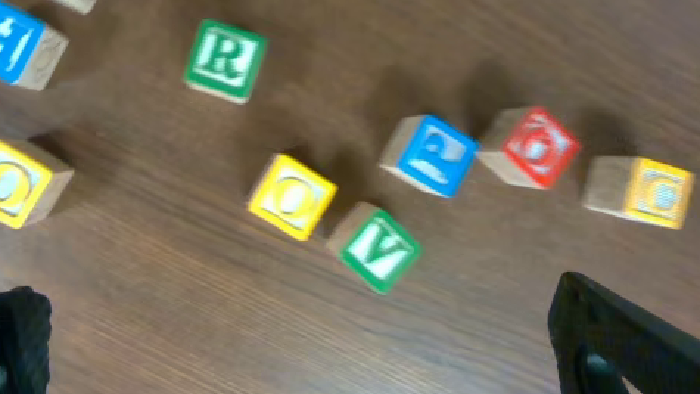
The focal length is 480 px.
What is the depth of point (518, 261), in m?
0.264
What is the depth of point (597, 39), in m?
0.271
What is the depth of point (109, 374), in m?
0.244
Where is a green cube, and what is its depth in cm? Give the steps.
Position in the image: (227, 55)
Edge pixels: (213, 95), (236, 28)
Apparent size = √((236 - 213)² + (95 - 28)²) = 71 px
Physical size ≈ 3.3 cm
Depth = focal length × physical size / apparent size = 480 × 3.3 / 71 = 22.3 cm
